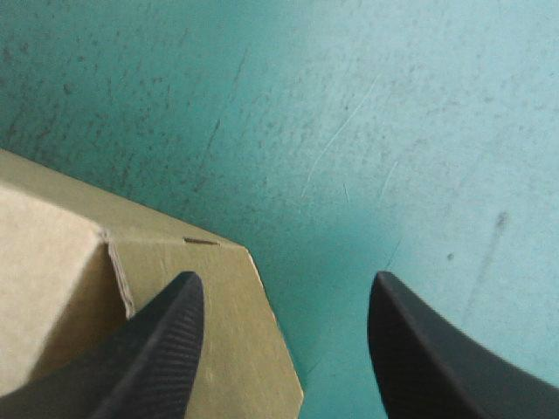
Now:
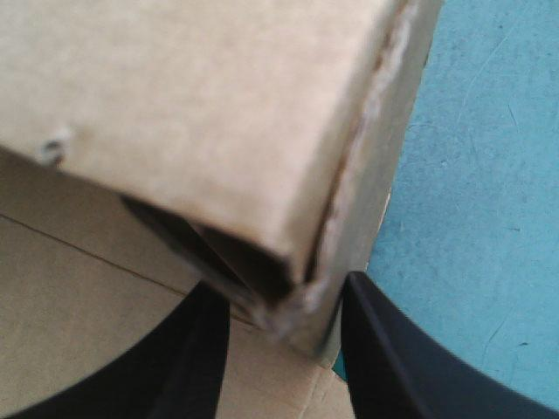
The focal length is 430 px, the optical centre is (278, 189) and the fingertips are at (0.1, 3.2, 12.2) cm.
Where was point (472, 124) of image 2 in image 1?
[313, 199]
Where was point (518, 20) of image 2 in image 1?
[362, 102]
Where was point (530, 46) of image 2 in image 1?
[369, 129]
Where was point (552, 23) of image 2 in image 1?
[390, 105]
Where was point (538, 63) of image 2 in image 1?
[373, 145]
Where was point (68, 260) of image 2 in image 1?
out of view
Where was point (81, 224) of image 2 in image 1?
out of view
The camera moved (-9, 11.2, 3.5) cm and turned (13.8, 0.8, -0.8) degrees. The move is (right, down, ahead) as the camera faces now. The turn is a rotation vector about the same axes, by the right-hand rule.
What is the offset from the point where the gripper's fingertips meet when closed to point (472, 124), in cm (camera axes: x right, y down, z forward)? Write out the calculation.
Same point in image 1: (313, 199)
Lens distortion: small
Without the rotation = (313, 199) rotated by (-13.8, -0.8, 0.8) degrees = (307, 306)
Parallax in y = 306 - 124 = 182 px
Pixels from centre = 306 - 189 = 117 px
Depth = (focal length * move down - pixels from centre * move ahead) / parallax = (430 * 11.2 - 117 * 3.5) / 182 = (4816 - 409.5) / 182 = 4406.5 / 182 = 24.2 cm
Right of the camera = (x - centre x) * depth / focal length = (472 - 278) * 24.2 / 430 = 10.9 cm
Down from the camera = (y - centre y) * depth / focal length = (124 - 189) * 24.2 / 430 = -3.7 cm
Offset = (right, down, depth) - fingertips = (10.9, -3.7, 24.2) - (0.1, 3.2, 12.2) = (10.8, -6.9, 12.0) cm
Between the fingers? no
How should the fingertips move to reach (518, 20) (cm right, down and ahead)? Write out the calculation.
Same point in image 1: (362, 102)
Lens distortion: small
Without the rotation = (362, 102) rotated by (-13.8, -0.8, 0.8) degrees = (355, 208)
Parallax in y = 208 - 20 = 188 px
Pixels from centre = 208 - 189 = 19 px
Depth = (focal length * move down - pixels from centre * move ahead) / parallax = (430 * 11.2 - 19 * 3.5) / 188 = (4816 - 66.5) / 188 = 4749.5 / 188 = 25.3 cm
Right of the camera: about 13.9 cm
Down from the camera: about -9.8 cm
Offset = (right, down, depth) - fingertips = (13.9, -9.8, 25.3) - (0.1, 3.2, 12.2) = (13.8, -13.0, 13.1) cm
Between the fingers? no
